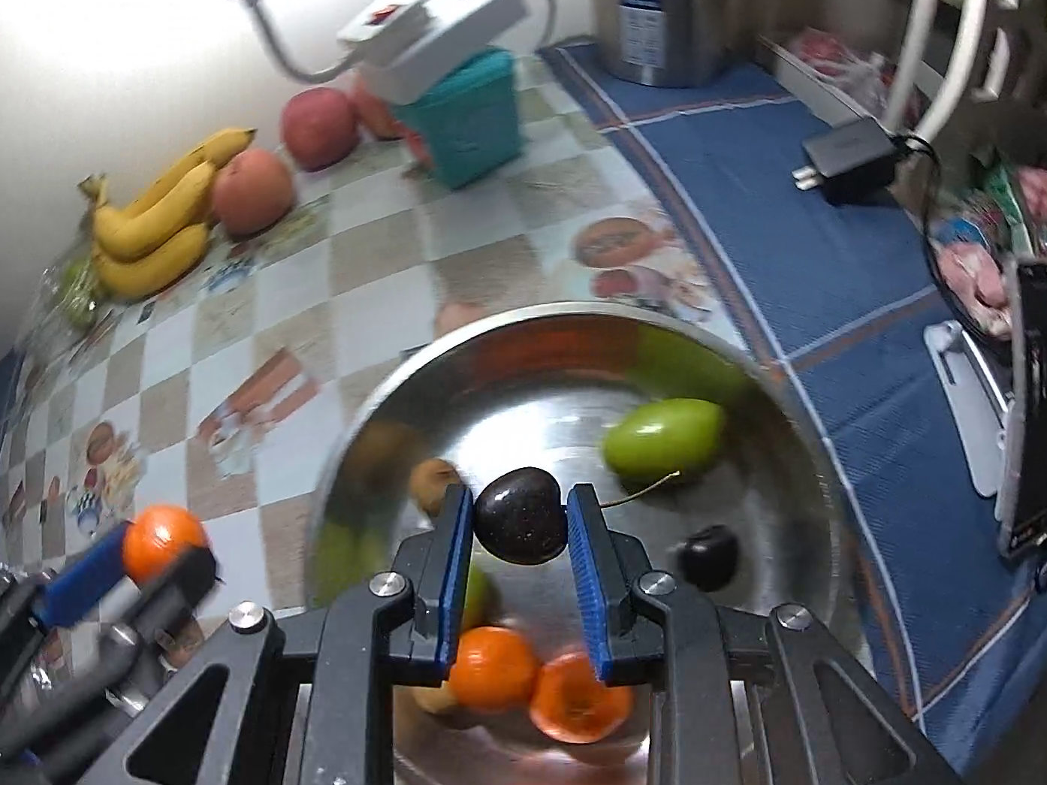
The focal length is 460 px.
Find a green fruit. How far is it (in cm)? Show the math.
Pixel: (673, 434)
Edges: (657, 402), (672, 472)
Size in the image = √((672 - 657)² + (472 - 402)²) = 72 px
Actual size ≈ 3.0 cm
Depth = focal length × actual size / size in the image = 460 × 3.0 / 72 = 19.2 cm
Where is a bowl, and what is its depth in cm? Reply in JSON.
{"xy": [531, 387], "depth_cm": 23.1}
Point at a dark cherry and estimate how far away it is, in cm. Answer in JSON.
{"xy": [518, 508], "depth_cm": 11.9}
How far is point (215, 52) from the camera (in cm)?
29.5
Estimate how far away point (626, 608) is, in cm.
7.4
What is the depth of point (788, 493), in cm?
17.4
